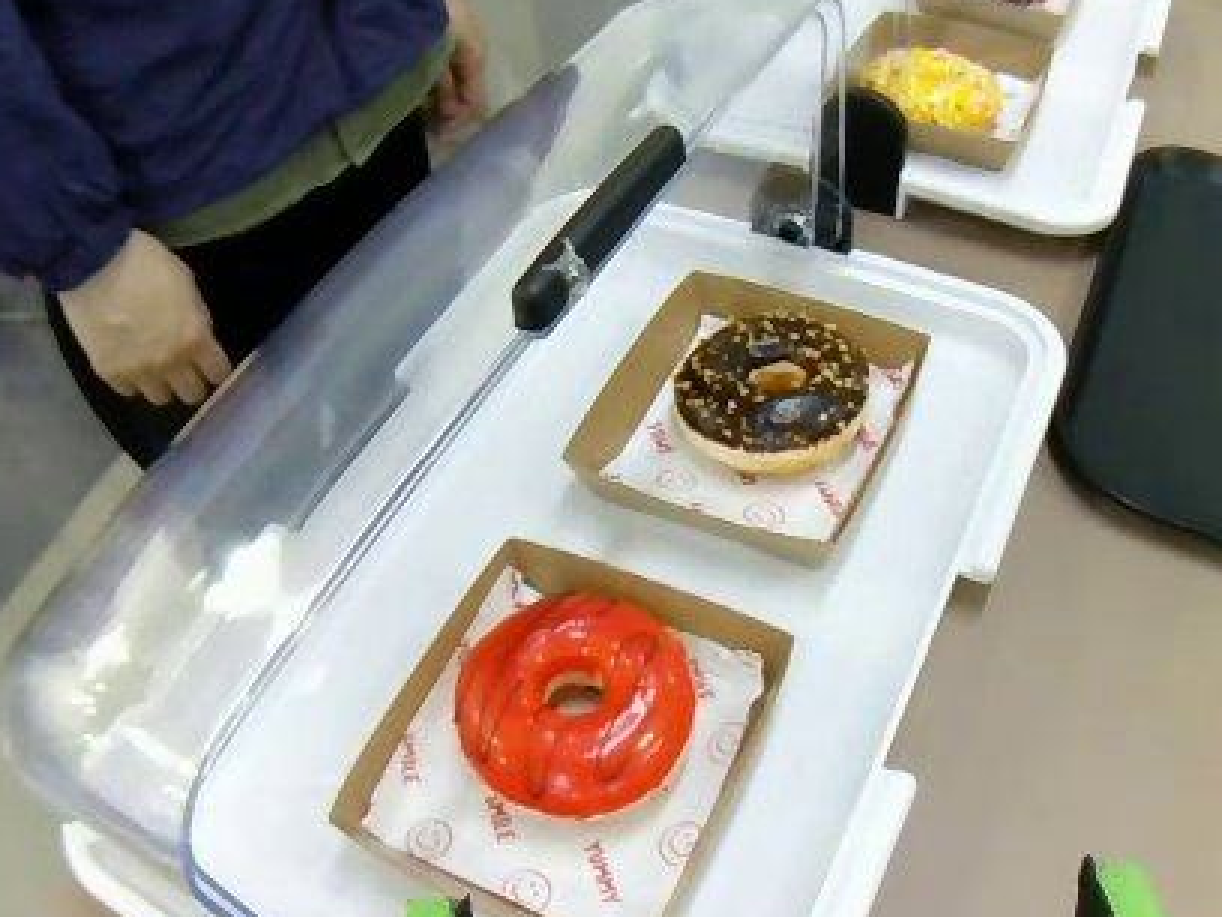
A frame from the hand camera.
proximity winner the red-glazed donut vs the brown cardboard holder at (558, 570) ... the red-glazed donut
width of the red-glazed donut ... 9 centimetres
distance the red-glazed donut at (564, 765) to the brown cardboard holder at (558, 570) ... 9 centimetres
